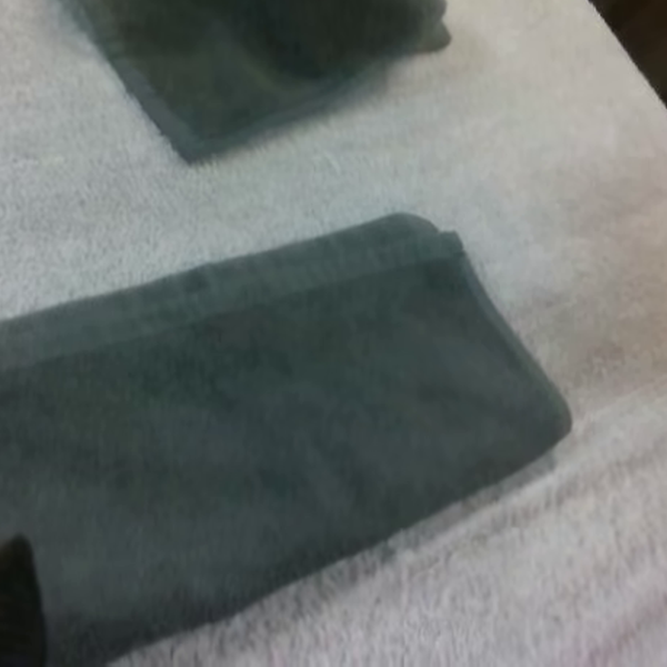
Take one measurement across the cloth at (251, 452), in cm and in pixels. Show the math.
True span ≈ 14.5 cm
Endpoints: (183, 273), (299, 578)
Span in pixels = √((299 - 183)² + (578 - 273)²) = 326 px
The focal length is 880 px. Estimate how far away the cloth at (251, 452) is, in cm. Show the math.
Distance from the camera = focal length · true span / span in pixels = 880 · 14.5 / 326 = 39.1 cm
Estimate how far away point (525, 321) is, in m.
0.489
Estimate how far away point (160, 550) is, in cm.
34.3
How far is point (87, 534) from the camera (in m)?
0.334
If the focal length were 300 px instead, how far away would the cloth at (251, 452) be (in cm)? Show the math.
Distance from the camera = focal length · true span / span in pixels = 300 · 14.5 / 326 = 13.3 cm
